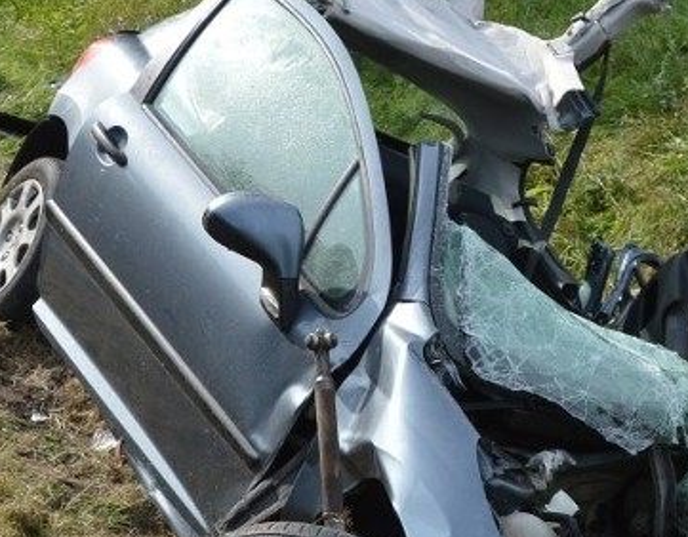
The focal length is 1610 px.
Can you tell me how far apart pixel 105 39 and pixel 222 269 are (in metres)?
1.87

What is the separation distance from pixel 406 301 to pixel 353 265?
0.18 m

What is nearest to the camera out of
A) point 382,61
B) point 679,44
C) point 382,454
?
point 382,454

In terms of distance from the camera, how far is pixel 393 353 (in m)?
3.86

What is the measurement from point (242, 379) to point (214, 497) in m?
0.32

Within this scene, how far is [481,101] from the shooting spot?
5.15m

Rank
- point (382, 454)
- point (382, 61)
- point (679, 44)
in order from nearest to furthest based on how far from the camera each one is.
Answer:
point (382, 454) → point (382, 61) → point (679, 44)

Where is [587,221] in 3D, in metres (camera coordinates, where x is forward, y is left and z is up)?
(7.37, -1.12, 0.21)

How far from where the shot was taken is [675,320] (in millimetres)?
4963

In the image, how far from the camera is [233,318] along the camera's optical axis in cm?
422

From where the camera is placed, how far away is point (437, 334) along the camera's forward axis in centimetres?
391

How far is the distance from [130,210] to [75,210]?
14.7 inches

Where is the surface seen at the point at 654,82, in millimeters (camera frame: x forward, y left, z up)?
(8153, -1586, 949)

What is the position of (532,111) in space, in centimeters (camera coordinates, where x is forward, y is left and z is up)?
(508, -60, 50)

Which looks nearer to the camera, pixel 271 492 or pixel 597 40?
pixel 271 492

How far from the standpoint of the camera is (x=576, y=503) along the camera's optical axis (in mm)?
4048

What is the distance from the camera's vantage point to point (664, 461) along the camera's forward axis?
158 inches

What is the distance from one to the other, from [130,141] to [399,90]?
12.1ft

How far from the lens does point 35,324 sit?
19.6 feet

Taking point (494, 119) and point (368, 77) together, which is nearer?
point (494, 119)

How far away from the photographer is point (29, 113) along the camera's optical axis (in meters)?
9.36

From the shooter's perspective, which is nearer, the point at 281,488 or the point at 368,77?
the point at 281,488

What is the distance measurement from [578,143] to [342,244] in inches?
59.4
